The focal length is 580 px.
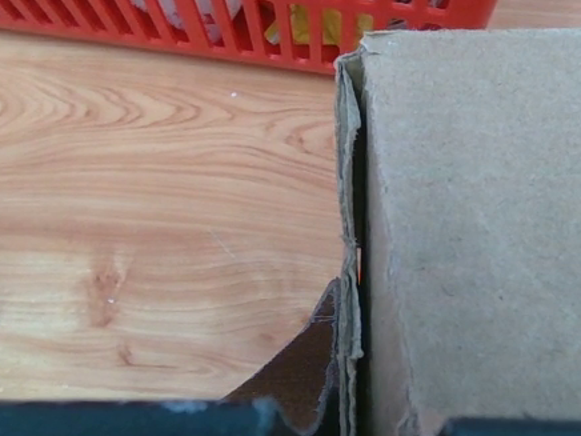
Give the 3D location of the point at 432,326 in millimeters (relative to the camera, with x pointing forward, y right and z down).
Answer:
(65, 17, 13)

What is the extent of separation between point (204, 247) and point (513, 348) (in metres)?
0.218

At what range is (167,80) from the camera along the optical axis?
0.314m

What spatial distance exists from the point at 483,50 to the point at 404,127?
0.022 metres

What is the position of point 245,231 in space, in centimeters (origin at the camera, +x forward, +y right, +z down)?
(27.2, -2.0, 0.6)

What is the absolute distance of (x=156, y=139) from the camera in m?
0.299

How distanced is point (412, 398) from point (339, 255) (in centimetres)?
20.2

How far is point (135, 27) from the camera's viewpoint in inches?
11.52

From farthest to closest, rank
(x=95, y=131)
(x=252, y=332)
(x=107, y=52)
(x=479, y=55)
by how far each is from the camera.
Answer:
(x=107, y=52), (x=95, y=131), (x=252, y=332), (x=479, y=55)

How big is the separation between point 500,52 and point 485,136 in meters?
0.019

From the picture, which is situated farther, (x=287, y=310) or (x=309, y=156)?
(x=309, y=156)

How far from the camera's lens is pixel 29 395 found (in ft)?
0.826

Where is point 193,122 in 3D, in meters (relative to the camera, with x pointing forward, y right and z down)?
(0.301, -0.048, -0.049)

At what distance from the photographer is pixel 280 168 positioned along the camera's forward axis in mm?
284

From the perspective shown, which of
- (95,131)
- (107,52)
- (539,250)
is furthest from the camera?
(107,52)

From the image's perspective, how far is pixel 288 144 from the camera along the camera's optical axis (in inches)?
11.41

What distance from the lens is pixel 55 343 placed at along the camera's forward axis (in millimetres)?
260

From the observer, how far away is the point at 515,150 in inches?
3.13

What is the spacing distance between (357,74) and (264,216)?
18.3 cm

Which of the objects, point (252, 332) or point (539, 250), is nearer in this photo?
point (539, 250)

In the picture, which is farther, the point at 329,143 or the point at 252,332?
the point at 329,143

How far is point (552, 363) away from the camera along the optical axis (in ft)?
0.200

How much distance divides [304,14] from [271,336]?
0.466 ft
